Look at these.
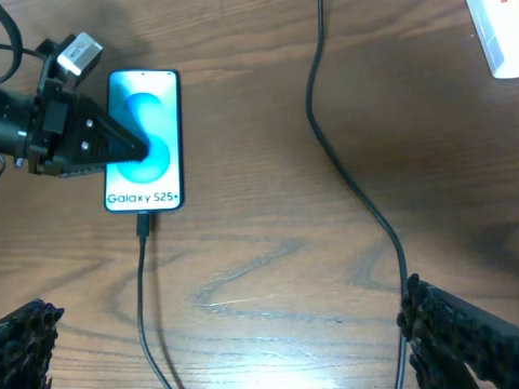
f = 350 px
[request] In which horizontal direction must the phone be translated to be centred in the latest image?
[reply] right
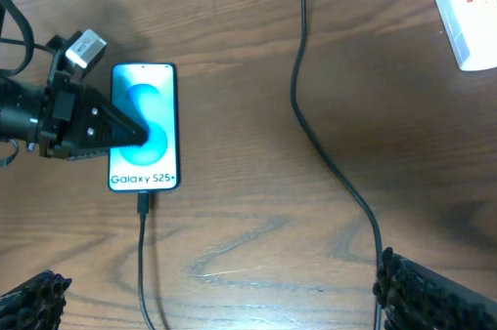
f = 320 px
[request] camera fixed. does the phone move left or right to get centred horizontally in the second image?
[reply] right
